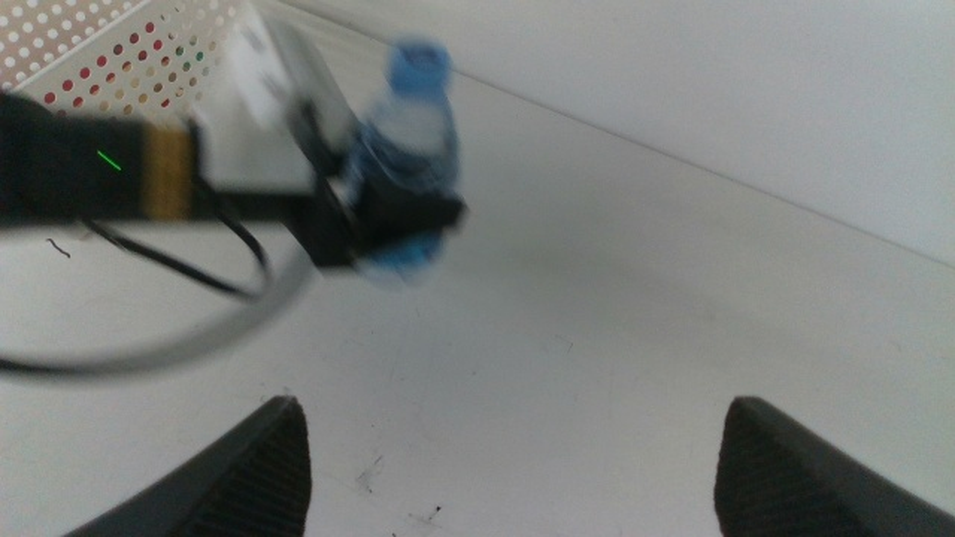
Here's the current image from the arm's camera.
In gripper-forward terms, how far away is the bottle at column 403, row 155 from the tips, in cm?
24.0 cm
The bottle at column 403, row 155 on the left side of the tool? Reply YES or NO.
YES
